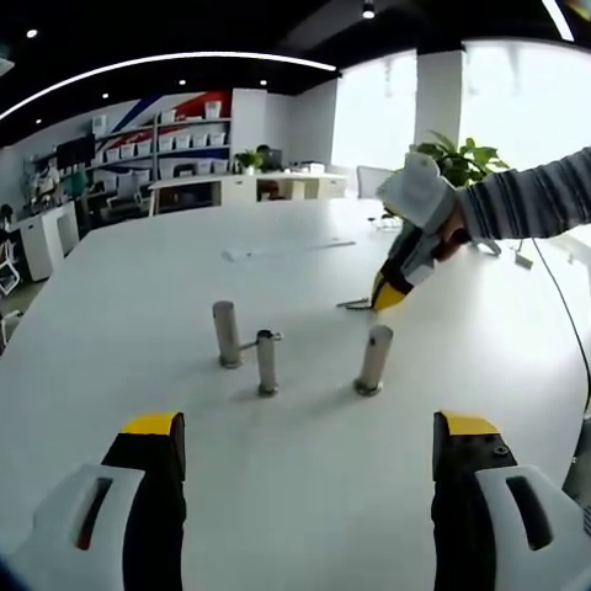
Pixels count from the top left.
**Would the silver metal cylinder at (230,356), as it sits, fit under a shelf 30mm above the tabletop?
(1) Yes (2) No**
(2)

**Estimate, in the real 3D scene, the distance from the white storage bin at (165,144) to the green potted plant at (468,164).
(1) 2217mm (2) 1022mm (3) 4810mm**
(3)

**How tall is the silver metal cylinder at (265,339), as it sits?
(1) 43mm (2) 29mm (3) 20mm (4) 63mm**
(4)

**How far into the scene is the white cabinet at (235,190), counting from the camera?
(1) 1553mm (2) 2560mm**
(2)

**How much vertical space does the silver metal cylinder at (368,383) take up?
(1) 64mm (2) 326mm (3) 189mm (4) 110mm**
(1)

